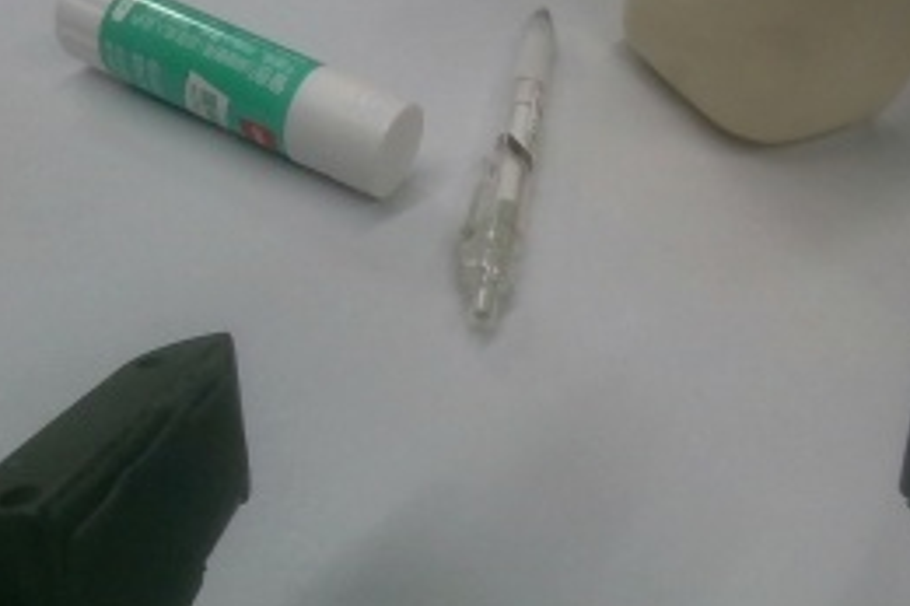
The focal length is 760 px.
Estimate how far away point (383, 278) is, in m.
0.180
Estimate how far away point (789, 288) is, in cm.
20.5
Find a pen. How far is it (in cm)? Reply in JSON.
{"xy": [498, 208], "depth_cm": 19.2}
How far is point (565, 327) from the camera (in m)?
0.181
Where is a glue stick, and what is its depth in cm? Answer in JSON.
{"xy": [194, 61], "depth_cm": 18.7}
